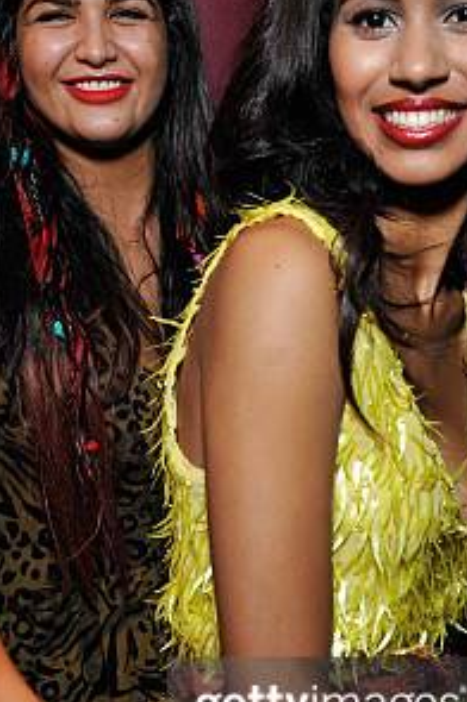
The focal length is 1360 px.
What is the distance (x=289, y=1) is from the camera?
1356mm

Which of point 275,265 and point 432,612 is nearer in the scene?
point 275,265

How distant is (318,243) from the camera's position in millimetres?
1175

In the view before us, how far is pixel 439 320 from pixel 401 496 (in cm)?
30

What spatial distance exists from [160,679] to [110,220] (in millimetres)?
622

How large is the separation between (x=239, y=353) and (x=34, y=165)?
2.63 ft

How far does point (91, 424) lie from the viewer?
1701 mm

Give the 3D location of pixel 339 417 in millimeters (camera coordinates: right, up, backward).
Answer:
(90, -57, -1153)

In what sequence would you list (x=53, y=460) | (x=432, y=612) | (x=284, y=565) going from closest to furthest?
(x=284, y=565) < (x=432, y=612) < (x=53, y=460)

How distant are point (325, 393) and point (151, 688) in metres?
0.78

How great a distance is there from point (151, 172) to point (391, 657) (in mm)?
859

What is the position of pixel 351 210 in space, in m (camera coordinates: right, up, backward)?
(0.11, 0.13, -1.26)

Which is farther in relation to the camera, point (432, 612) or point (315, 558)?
point (432, 612)

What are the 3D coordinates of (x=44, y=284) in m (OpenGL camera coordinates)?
(-0.24, 0.08, -1.75)

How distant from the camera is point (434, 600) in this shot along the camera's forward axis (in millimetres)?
1348

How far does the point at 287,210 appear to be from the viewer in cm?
121

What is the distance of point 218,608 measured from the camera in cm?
115

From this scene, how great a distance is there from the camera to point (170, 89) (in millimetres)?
1937

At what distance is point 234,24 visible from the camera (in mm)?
2577

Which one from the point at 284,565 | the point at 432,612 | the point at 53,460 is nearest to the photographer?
the point at 284,565

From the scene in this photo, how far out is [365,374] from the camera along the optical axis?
3.94 feet

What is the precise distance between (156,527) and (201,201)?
50 cm
